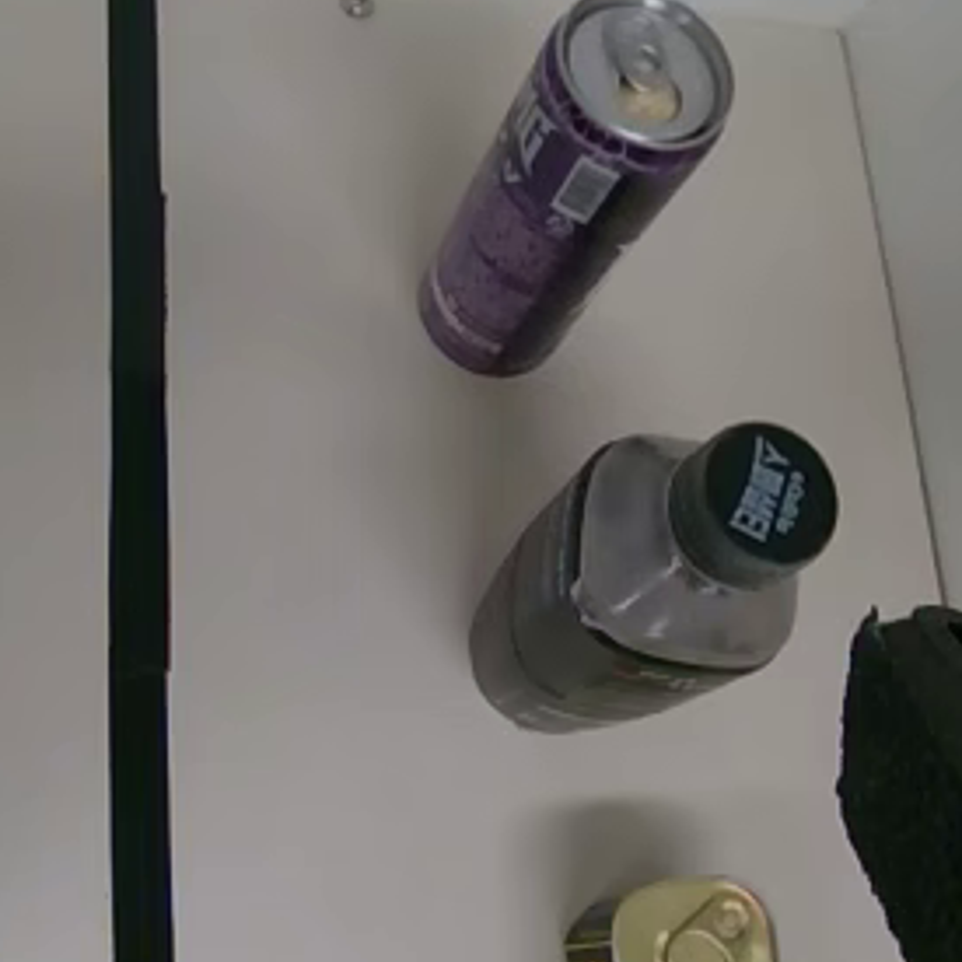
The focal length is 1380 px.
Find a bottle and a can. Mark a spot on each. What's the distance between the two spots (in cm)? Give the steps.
Bottle: pixel (648, 592), depth ≈ 36.3 cm
Can: pixel (617, 113), depth ≈ 38.4 cm
Gap in the image plane ≈ 13.4 cm
Depth gap = 38.4 − 36.3 = 2.1 cm
Straight-line distance = √(gap in the image plane² + depth gap²) = √(13.4² + 2.1²) = 13.6 cm
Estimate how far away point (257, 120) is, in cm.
52.1
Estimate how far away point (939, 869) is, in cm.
9.3
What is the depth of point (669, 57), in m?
0.39
